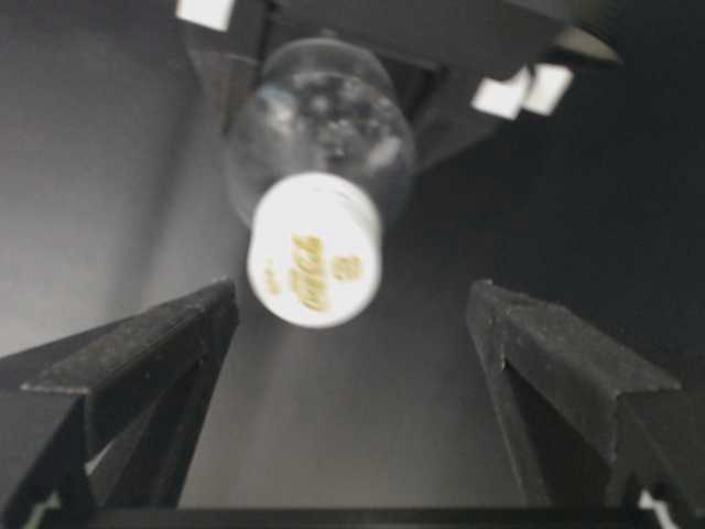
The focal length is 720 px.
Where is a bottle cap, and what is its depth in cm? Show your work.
Location: (314, 259)
Opposite edges: (314, 172), (314, 326)
Span in pixels = 326 - 172 = 154 px
True span: about 3.9 cm
Distance from the camera = focal length * true span / span in pixels = 720 * 3.9 / 154 = 18.2 cm
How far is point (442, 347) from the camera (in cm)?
40.2
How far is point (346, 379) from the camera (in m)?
0.409
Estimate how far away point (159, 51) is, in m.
0.337
